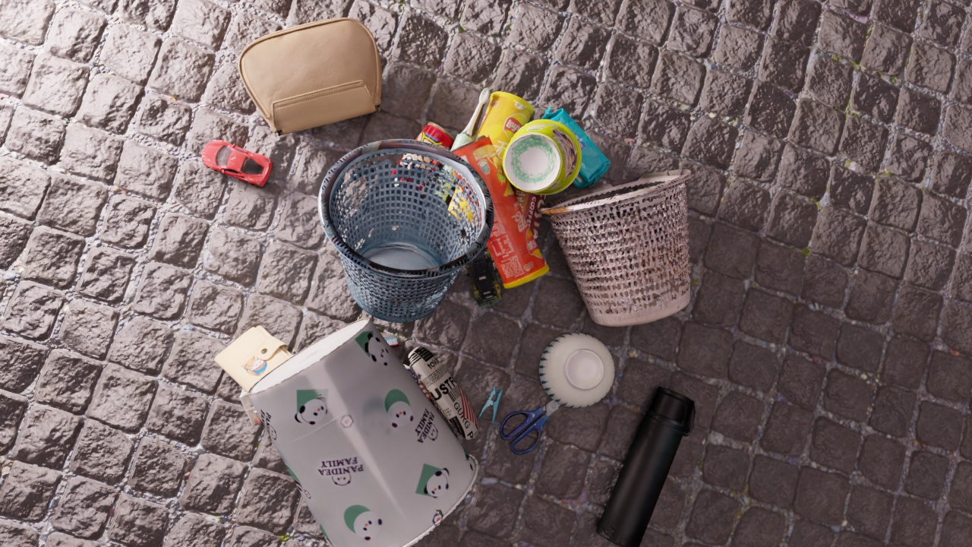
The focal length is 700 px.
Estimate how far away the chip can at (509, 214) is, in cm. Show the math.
Edges: (479, 138), (529, 281)
True span across the view ≈ 21.9 cm
Span in the image = √((529 - 479)² + (281 - 138)²) = 151 px
Distance = focal length × true span / span in the image = 700 × 21.9 / 151 = 101.5 cm
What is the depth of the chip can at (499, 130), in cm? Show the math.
Edges: (530, 103), (533, 234)
True span across the view ≈ 20.3 cm
Span in the image = √((533 - 530)² + (234 - 103)²) = 131 px
Distance = focal length × true span / span in the image = 700 × 20.3 / 131 = 108.5 cm
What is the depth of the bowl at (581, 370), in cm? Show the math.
Edges: (538, 370), (615, 370)
True span across the view ≈ 11.7 cm
Span in the image = 615 - 538 = 77 px
Distance = focal length × true span / span in the image = 700 × 11.7 / 77 = 106.4 cm
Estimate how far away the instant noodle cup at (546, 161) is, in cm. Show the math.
Edges: (502, 157), (581, 157)
True span across the view ≈ 11.2 cm
Span in the image = 581 - 502 = 79 px
Distance = focal length × true span / span in the image = 700 × 11.2 / 79 = 99.2 cm
